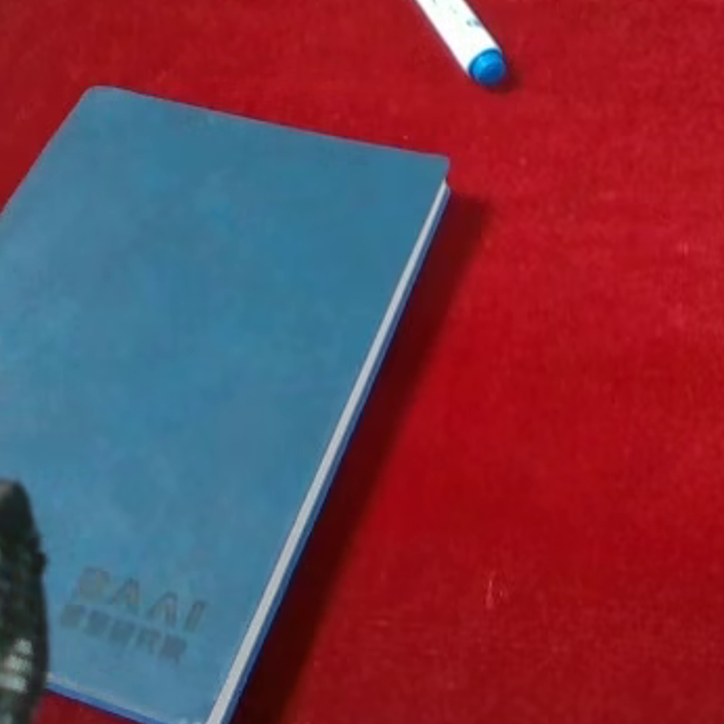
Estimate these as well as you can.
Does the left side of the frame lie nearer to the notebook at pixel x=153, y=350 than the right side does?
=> yes
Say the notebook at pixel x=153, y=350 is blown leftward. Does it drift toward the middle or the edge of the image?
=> the edge
